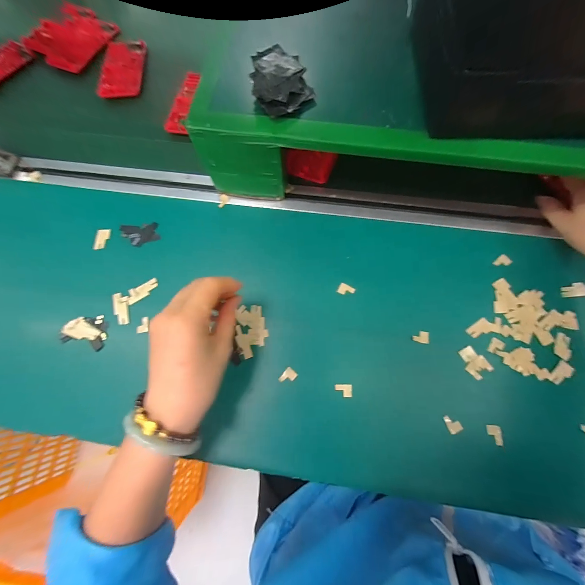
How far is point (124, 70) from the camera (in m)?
0.41
